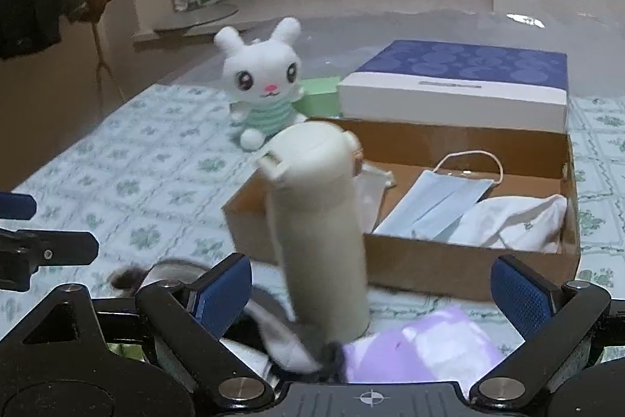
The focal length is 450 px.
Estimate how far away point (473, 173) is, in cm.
54.7
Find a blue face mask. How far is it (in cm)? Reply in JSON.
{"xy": [444, 207], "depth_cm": 47.3}
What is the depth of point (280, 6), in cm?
179.7
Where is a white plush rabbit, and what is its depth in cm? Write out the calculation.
Location: (265, 85)
Edge pixels: (224, 91), (299, 79)
Apparent size = sqrt((299 - 224)**2 + (91 - 79)**2) = 76 px
Actual size ~ 11.4 cm
Distance from the camera = focal length * actual size / apparent size = 450 * 11.4 / 76 = 67.5 cm
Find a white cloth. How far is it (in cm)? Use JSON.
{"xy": [521, 219], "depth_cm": 43.2}
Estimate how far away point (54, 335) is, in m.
0.072
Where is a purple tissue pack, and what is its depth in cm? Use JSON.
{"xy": [432, 344], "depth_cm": 25.8}
